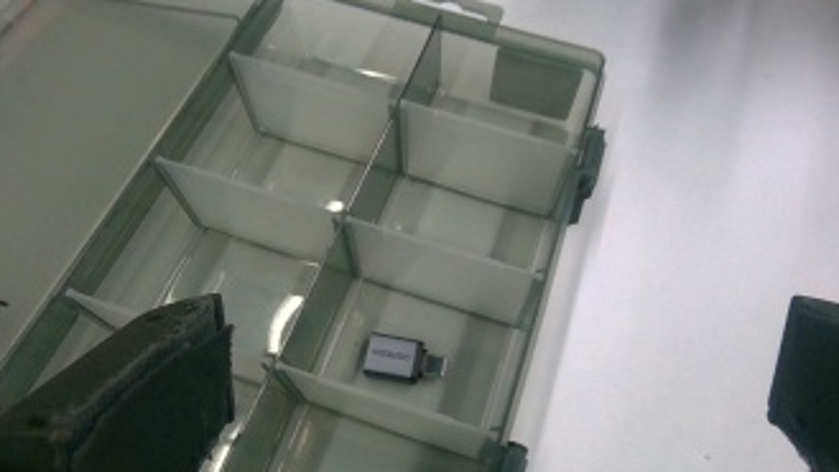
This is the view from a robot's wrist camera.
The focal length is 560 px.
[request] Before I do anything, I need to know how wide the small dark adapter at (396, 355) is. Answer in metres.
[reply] Best guess: 0.014 m.
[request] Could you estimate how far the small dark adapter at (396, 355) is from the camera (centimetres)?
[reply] That's 18.8 cm.
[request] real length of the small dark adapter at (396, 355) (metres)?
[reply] Roughly 0.027 m at its longest.
